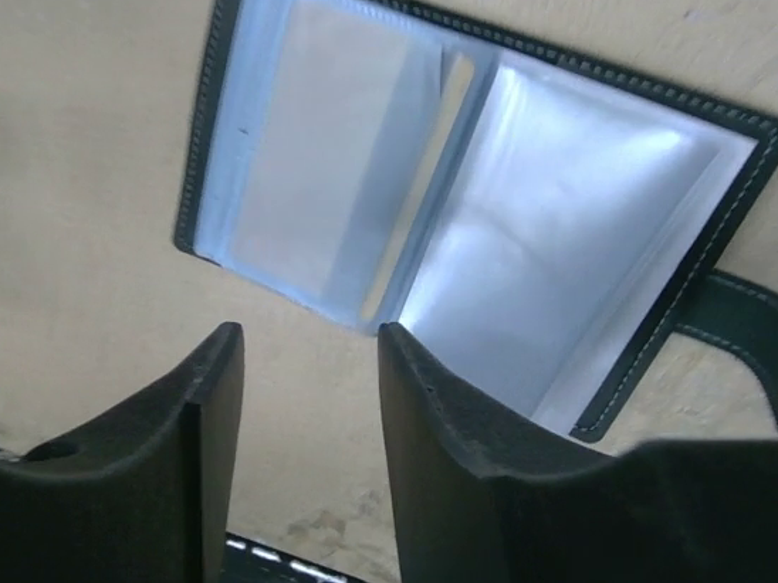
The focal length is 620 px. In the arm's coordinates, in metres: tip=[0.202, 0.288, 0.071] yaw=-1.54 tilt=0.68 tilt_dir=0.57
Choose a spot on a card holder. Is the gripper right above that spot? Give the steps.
Card holder: at (466, 185)
Going straight down, the gripper lands at: (374, 272)
Offset right in the image ≈ 0.027 m
Offset up in the image ≈ 0.030 m
Image right, in the arm's axes = (cos(yaw), sin(yaw)) = (cos(-1.54), sin(-1.54)) = (0.031, -1.000)
Image up, in the arm's axes = (-sin(yaw), cos(yaw)) = (1.000, 0.031)
Move = offset right × image right + offset up × image up = 0.027 × (0.031, -1.000) + 0.030 × (1.000, 0.031) = (0.031, -0.026) m
Goal = tip + move = (0.202, 0.288) + (0.031, -0.026) = (0.233, 0.262) m
Length of the move = √(0.031² + (-0.026)²) = 0.040 m
Lined up (within 0.02 m)? 0.040 ≥ 0.02, so no
